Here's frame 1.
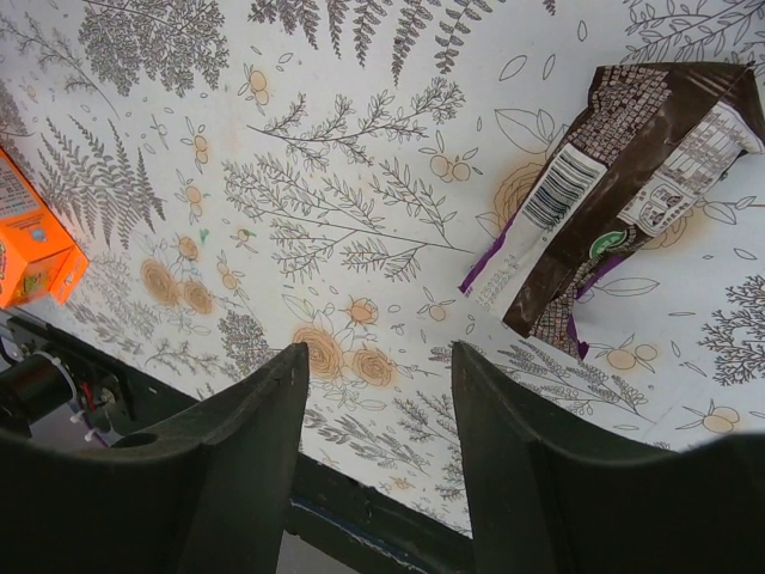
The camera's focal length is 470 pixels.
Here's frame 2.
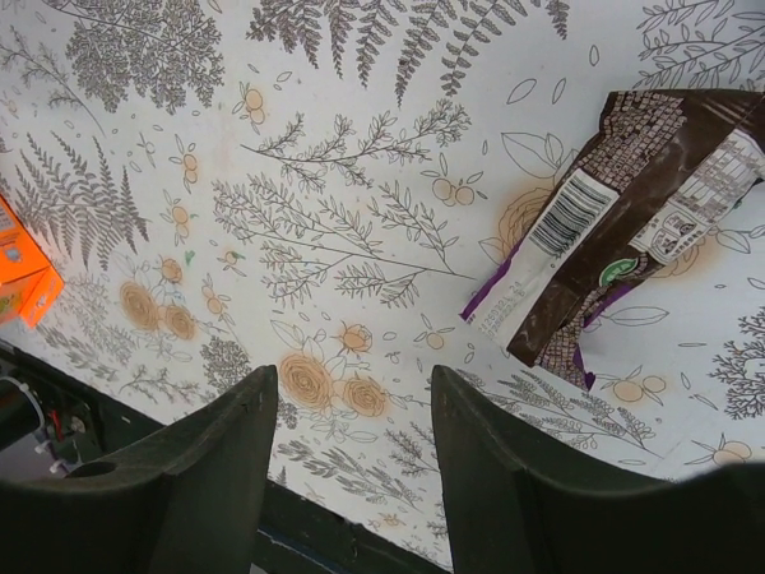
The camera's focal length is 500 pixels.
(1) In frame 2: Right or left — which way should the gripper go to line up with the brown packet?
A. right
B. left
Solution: A.
